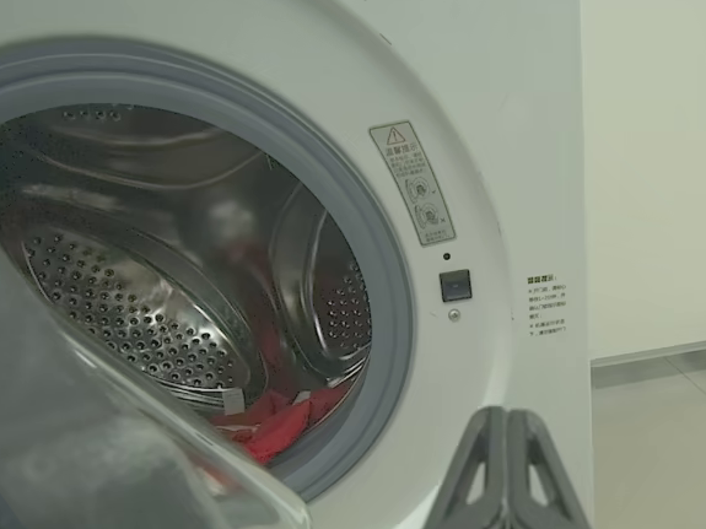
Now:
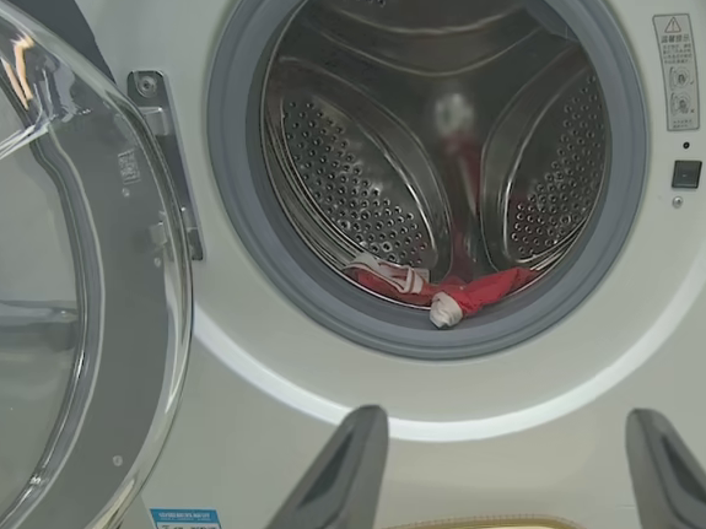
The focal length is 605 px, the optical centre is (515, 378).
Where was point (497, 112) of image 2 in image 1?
[276, 214]
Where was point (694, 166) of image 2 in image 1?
[461, 275]
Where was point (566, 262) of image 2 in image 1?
[355, 390]
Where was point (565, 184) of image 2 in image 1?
hidden
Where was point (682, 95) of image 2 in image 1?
[426, 206]
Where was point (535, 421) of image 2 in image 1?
out of view
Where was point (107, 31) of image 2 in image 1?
out of view
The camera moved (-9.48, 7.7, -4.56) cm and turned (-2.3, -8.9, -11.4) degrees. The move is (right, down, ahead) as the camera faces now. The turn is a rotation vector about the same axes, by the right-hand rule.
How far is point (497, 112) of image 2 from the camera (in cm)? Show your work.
Same point in image 1: (276, 214)
Lens distortion: small
Corrected for the turn = (276, 214) rotated by (2.3, 8.9, 11.4) degrees = (414, 162)
Parallax in x = 414 - 497 = -83 px
Pixels from centre = 414 - 515 = -101 px
Depth = (focal length * move right - pixels from centre * move ahead) / parallax = (605 * (-9.48) - (-101) * (-4.56)) / (-83) = (-5735.4 - 460.56) / (-83) = -6195.96 / (-83) = 74.7 cm
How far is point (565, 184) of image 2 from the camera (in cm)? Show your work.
Same point in image 1: hidden, so can't triangulate
Depth by eye ~ 81.5 cm
